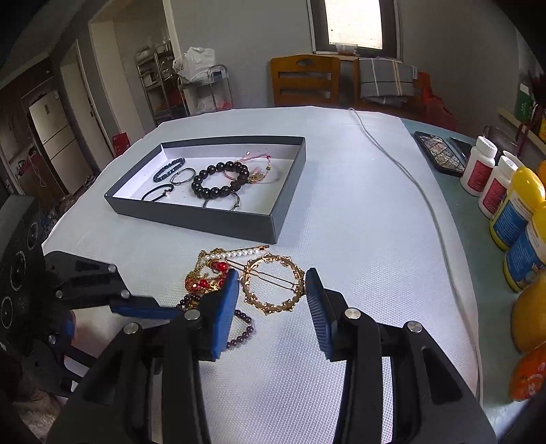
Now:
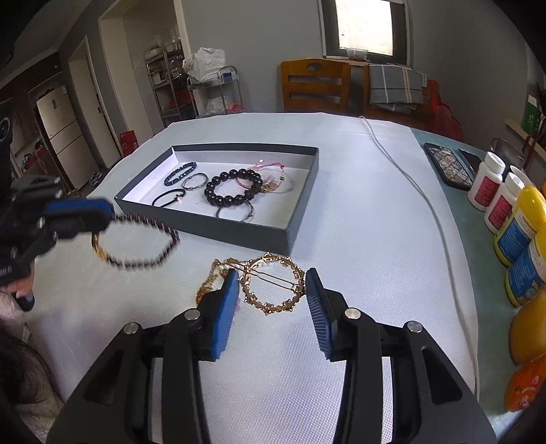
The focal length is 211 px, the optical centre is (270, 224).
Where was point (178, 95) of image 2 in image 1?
[169, 95]
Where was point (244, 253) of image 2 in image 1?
[230, 243]
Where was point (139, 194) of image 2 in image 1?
[129, 191]
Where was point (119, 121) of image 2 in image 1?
[112, 124]
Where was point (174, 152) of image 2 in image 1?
[163, 149]
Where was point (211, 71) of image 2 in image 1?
[201, 70]
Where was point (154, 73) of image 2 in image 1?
[145, 75]
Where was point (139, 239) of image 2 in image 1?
[129, 235]
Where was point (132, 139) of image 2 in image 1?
[125, 142]
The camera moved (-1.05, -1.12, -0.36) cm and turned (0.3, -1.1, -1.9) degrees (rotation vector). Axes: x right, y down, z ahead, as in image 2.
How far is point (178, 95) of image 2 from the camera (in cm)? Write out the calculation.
Match in image 1: (169, 95)
Lens distortion: too large to triangulate
Depth by eye ≈ 195.7 cm
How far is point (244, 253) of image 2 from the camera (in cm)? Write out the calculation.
Match in image 1: (230, 243)
Lens distortion: small
Corrected for the turn = (230, 243) rotated by (-0.3, 1.1, 1.9) degrees = (234, 243)
Disparity in x = 234 − 244 = -10 px
Pixels from centre = 234 − 270 = -36 px
Depth = (focal length × move right − pixels from centre × move ahead) / disparity = (211 × (-1.05) − (-36) × (-0.36)) / (-10) = (-221.55 − 12.96) / (-10) = -234.51 / (-10) = 23.5 cm
